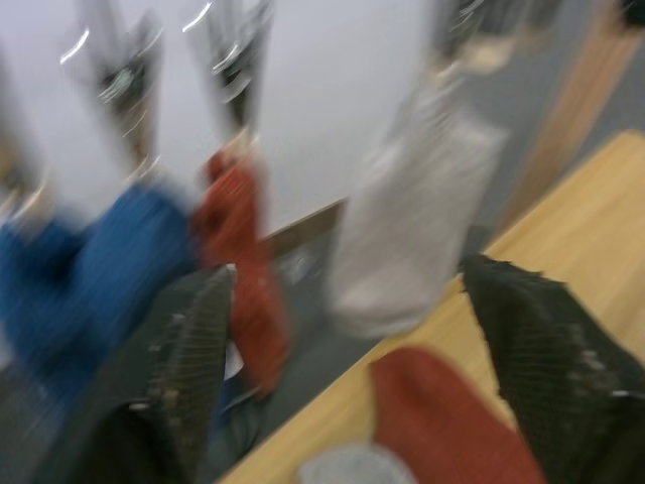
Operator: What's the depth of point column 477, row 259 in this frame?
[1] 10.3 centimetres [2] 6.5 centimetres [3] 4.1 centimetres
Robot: [1]
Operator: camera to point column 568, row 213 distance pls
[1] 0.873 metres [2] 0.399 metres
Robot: [2]
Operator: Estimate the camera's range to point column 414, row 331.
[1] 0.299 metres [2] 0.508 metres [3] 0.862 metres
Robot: [1]
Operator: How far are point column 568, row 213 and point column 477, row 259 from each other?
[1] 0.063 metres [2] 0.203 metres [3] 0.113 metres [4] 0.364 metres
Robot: [4]
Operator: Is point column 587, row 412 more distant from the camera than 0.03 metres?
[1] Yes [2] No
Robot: [1]
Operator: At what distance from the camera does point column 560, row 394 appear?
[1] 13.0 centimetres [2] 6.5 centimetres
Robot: [2]
